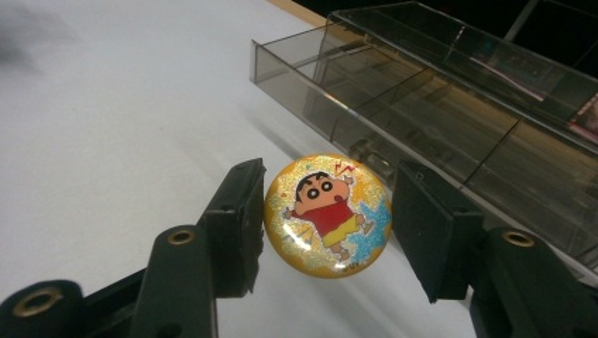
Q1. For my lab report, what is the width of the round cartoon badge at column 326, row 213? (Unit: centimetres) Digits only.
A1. 3.6

